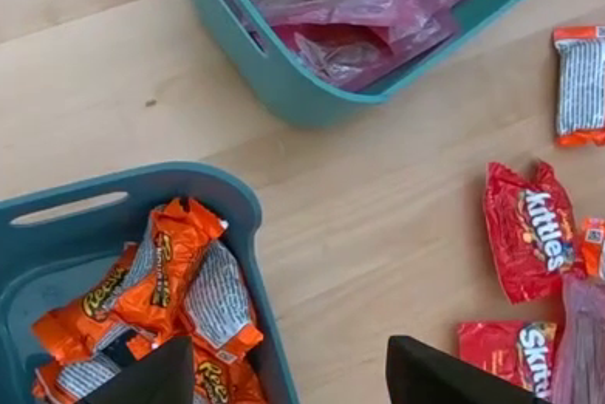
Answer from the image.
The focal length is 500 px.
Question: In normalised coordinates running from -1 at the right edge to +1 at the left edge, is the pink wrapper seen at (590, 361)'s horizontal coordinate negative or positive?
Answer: negative

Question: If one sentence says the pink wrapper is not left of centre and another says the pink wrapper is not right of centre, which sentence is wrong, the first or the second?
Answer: the second

